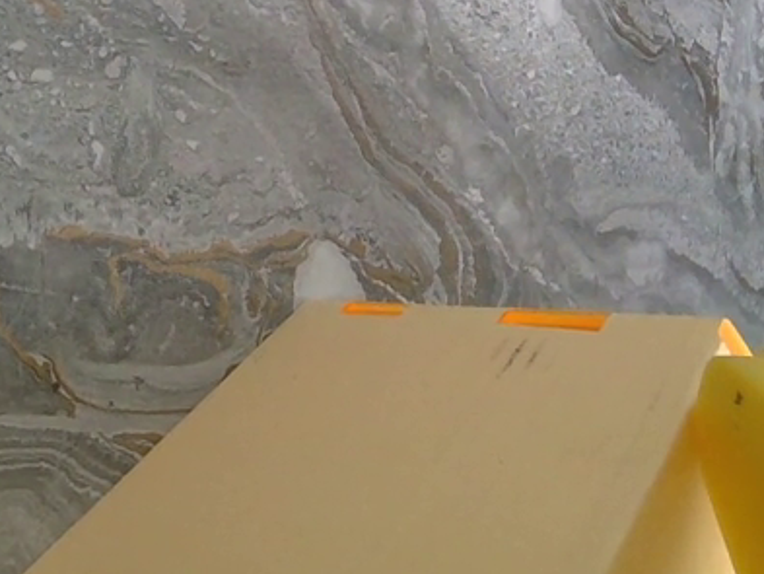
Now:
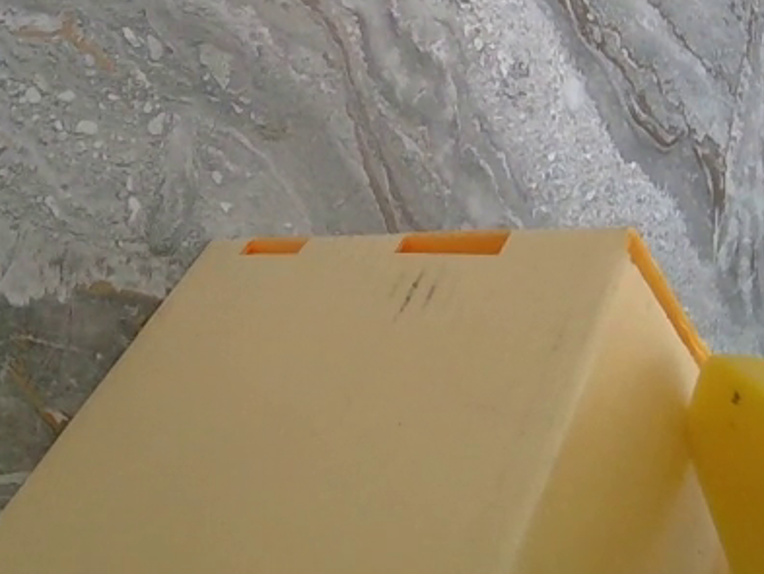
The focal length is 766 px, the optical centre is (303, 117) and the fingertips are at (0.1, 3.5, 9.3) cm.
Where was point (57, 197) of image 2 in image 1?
[17, 146]
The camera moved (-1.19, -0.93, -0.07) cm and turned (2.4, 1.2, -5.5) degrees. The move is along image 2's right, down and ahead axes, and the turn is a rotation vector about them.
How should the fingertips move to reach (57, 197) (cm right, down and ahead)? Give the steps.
Match in image 1: (17, 146)
Lens distortion: small
Without the rotation = (17, 146) rotated by (-2.4, -1.2, 5.5) degrees = (-5, 150)
Disparity in x = -5 - 57 = -62 px
Pixels from centre = -5 - 303 = -308 px
Depth = (focal length * move right - pixels from centre * move ahead) / disparity = (766 * (-1.19) - (-308) * (-0.07)) / (-62) = (-911.54 - 21.56) / (-62) = -933.1 / (-62) = 15.1 cm
Right of the camera = (x - centre x) * depth / focal length = (57 - 303) * 15.1 / 766 = -4.8 cm
Down from the camera = (y - centre y) * depth / focal length = (197 - 117) * 15.1 / 766 = 1.6 cm
Offset = (right, down, depth) - fingertips = (-4.8, 1.6, 15.1) - (0.1, 3.5, 9.3) = (-4.9, -1.9, 5.8) cm
Is that point where the fingertips would close? no
